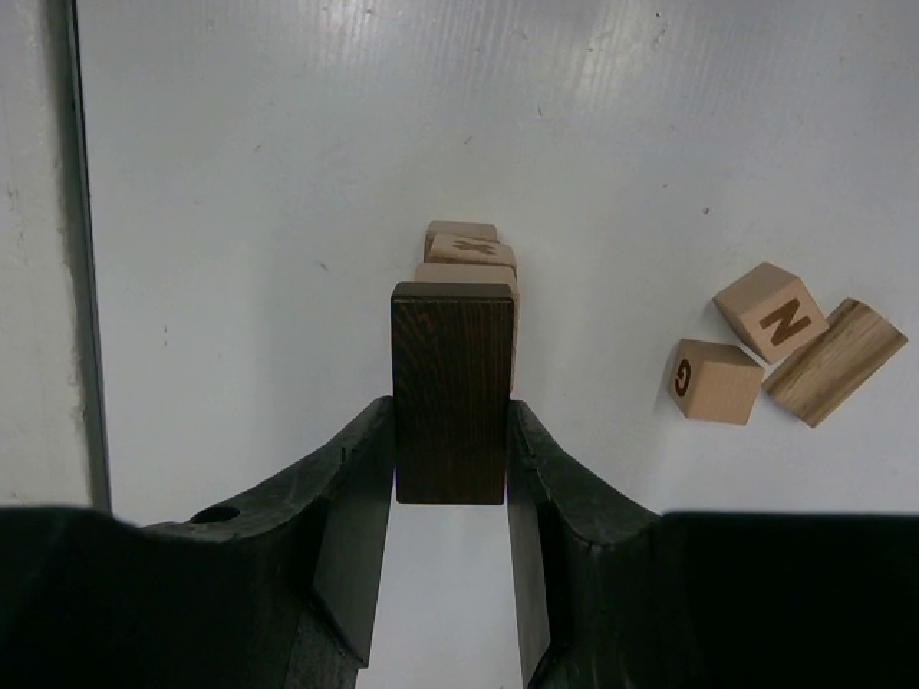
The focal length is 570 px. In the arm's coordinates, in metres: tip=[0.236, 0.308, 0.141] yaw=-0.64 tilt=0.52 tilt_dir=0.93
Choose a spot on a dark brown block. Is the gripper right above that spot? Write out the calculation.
Dark brown block: at (453, 389)
Spot straight below the gripper: (450, 411)
Error right in the image ≈ 0.000 m
Error up in the image ≈ 0.006 m
Image right, in the arm's axes = (cos(yaw), sin(yaw)) = (cos(-0.64), sin(-0.64)) = (0.802, -0.597)
Image up, in the arm's axes = (-sin(yaw), cos(yaw)) = (0.597, 0.802)
Move = error right × image right + error up × image up = 0.000 × (0.802, -0.597) + 0.006 × (0.597, 0.802) = (0.004, 0.005) m
New position = tip + move = (0.236, 0.308) + (0.004, 0.005) = (0.240, 0.313) m
Distance to move = √(0.004² + 0.005²) = 0.006 m
Lined up (within 0.02 m)? 0.006 < 0.02, so yes
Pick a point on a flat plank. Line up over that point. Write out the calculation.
Flat plank: at (836, 361)
Spot straight below the gripper: (450, 411)
Error right in the image ≈ 0.178 m
Error up in the image ≈ -0.033 m (measured in the arm's xy plane; from this camera angle, the point appears above the landing spot)
Image right, in the arm's axes = (cos(yaw), sin(yaw)) = (cos(-0.64), sin(-0.64)) = (0.802, -0.597)
Image up, in the arm's axes = (-sin(yaw), cos(yaw)) = (0.597, 0.802)
Move = error right × image right + error up × image up = 0.178 × (0.802, -0.597) + (-0.033) × (0.597, 0.802) = (0.123, -0.133) m
New position = tip + move = (0.236, 0.308) + (0.123, -0.133) = (0.359, 0.175) m
Distance to move = √(0.123² + (-0.133)²) = 0.181 m
Lined up before the move (within 0.02 m)? 0.181 ≥ 0.02, so no
